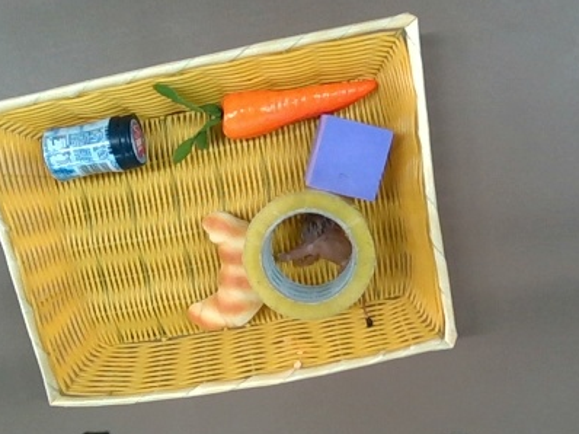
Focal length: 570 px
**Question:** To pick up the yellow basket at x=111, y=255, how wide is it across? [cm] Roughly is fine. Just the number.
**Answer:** 38

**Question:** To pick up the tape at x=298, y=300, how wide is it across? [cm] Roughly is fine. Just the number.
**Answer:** 11

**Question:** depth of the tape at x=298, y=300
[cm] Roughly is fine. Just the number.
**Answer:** 49

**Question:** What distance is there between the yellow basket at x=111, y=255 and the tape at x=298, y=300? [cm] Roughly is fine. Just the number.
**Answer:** 20

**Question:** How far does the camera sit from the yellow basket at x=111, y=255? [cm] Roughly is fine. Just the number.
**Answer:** 56

